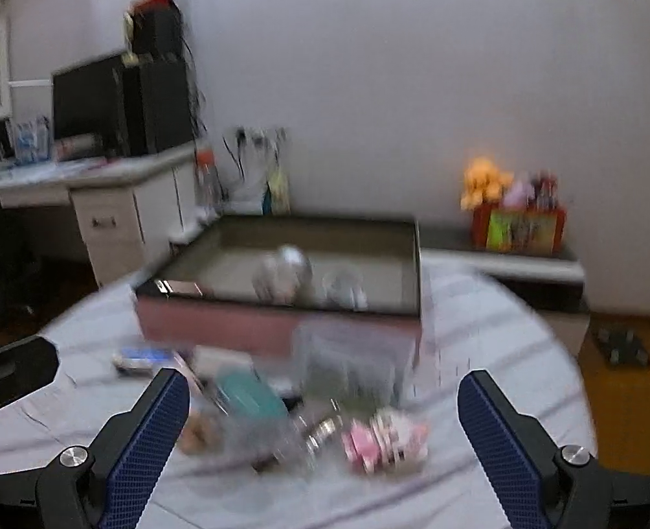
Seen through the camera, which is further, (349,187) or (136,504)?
(349,187)

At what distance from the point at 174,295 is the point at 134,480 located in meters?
0.292

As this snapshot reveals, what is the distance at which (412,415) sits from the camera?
274 millimetres

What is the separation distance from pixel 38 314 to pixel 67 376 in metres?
1.796

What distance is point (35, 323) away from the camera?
1555mm

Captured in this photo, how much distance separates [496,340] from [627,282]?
61.13 inches

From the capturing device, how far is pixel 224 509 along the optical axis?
0.665 ft

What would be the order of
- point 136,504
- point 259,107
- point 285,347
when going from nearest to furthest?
point 136,504
point 285,347
point 259,107

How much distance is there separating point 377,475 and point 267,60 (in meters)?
1.470

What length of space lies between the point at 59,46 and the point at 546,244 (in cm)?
238.9

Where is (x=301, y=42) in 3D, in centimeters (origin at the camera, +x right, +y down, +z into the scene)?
(-8.5, -81.6, 130.7)

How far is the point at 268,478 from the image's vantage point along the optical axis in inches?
8.93

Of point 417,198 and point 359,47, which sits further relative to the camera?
point 417,198

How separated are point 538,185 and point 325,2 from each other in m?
1.014

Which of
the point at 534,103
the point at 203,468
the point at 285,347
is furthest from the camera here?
the point at 534,103

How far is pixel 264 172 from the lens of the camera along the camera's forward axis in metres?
1.542

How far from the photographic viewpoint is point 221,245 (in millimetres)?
541

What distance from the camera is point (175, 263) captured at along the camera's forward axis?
1.401 feet

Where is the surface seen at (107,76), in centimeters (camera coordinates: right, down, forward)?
(-90.6, -79.0, 135.3)

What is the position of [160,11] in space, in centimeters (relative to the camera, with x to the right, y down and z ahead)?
(-58.5, -90.7, 113.0)

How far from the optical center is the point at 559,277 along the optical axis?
1.094 m

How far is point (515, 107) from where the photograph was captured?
1.238 m

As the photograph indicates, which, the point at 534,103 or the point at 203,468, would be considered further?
the point at 534,103
